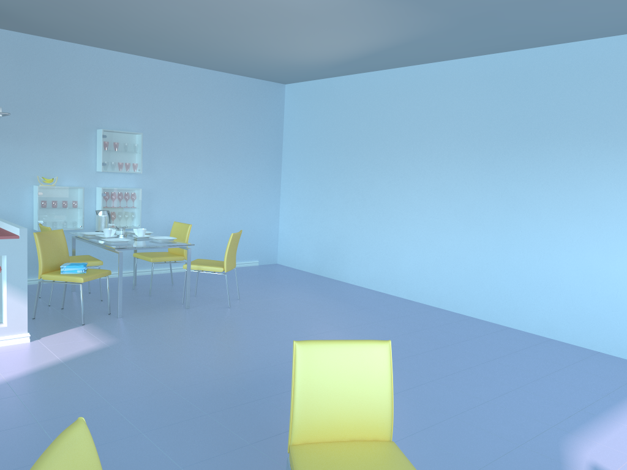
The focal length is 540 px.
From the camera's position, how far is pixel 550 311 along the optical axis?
458 cm

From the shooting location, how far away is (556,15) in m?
3.92

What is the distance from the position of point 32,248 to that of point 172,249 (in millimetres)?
1401

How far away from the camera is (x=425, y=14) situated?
13.3 feet

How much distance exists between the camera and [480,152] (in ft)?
16.9

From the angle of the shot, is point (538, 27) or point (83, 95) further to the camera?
point (83, 95)

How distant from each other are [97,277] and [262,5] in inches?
98.5

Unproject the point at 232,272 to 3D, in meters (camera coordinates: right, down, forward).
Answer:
(-1.03, 0.47, 6.90)

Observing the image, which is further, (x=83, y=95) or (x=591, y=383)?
(x=83, y=95)

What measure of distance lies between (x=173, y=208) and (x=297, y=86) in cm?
234

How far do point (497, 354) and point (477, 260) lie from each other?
1.26 m

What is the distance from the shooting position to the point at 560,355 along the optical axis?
4126mm

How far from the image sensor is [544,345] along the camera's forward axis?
172 inches

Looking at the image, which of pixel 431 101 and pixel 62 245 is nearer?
pixel 62 245

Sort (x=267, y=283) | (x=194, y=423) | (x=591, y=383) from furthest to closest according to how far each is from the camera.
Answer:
(x=267, y=283)
(x=591, y=383)
(x=194, y=423)

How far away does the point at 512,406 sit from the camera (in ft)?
10.3

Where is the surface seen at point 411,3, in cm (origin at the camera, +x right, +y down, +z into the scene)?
(69, -163, 381)

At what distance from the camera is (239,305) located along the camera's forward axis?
203 inches

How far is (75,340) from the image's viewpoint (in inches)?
153

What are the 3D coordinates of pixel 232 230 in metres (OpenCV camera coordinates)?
(-1.07, -0.06, 7.17)

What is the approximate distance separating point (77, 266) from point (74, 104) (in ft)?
7.10

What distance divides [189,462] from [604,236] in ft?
11.6

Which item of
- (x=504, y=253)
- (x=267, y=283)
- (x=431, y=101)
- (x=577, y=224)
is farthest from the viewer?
(x=267, y=283)
